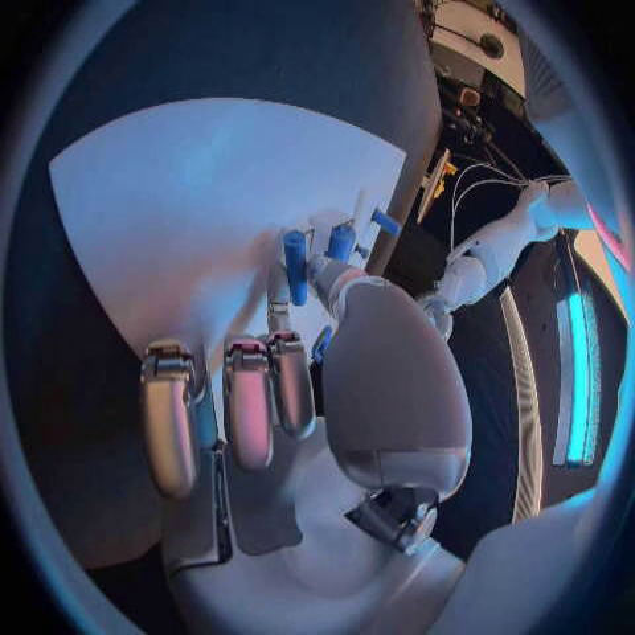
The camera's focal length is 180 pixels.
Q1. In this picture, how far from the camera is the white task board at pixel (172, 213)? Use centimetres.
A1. 5.9cm

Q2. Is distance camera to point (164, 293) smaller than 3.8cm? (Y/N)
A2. N

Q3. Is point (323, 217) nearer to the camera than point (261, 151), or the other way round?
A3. point (261, 151)

